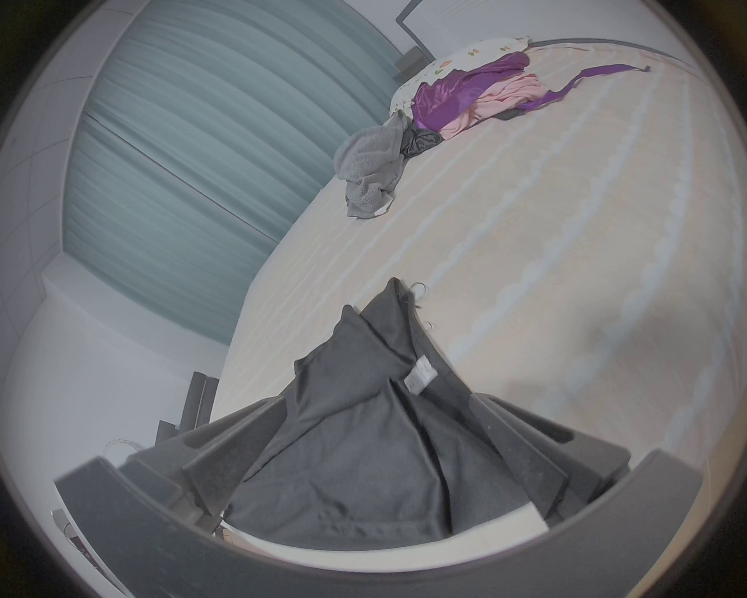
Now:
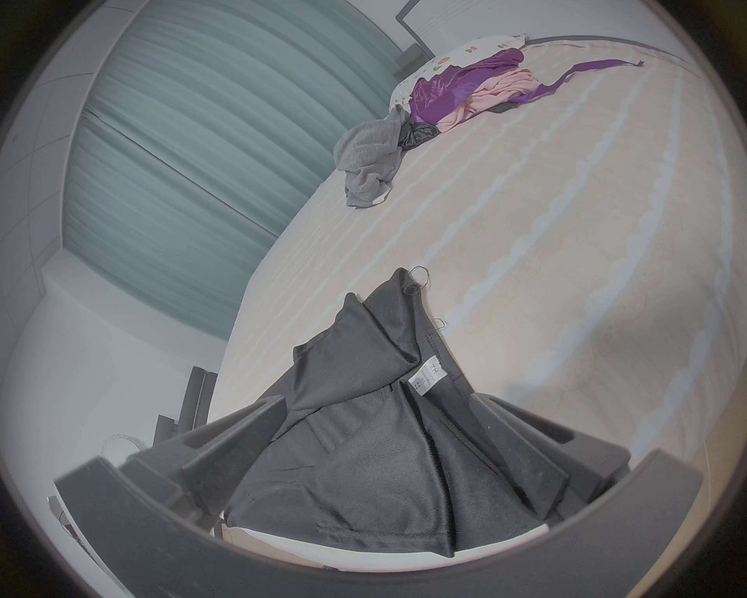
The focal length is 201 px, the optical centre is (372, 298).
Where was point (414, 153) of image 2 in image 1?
[416, 161]
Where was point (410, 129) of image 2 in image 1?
[413, 135]
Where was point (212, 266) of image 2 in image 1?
[212, 271]
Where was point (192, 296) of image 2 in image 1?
[192, 301]
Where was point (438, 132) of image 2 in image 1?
[441, 139]
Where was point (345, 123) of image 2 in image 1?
[345, 128]
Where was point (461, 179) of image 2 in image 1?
[467, 192]
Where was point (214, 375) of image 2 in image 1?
[215, 381]
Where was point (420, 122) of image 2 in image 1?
[423, 129]
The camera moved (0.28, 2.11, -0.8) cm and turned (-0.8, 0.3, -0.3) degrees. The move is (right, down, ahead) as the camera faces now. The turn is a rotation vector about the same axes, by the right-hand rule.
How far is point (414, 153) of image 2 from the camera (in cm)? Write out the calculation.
In image 1: (416, 161)
Lens distortion: too large to triangulate
Depth by eye ≈ 38.3 cm
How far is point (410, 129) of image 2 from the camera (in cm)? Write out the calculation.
In image 1: (413, 135)
Lens distortion: too large to triangulate
Depth by eye ≈ 38.5 cm
